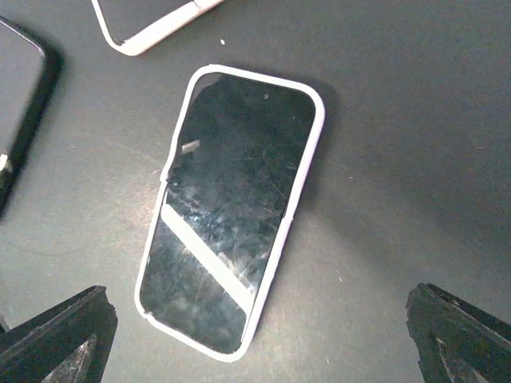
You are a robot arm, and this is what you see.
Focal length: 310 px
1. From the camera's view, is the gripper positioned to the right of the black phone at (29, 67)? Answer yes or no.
yes
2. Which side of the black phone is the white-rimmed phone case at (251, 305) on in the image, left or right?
right
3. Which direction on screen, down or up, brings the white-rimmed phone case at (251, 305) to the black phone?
up
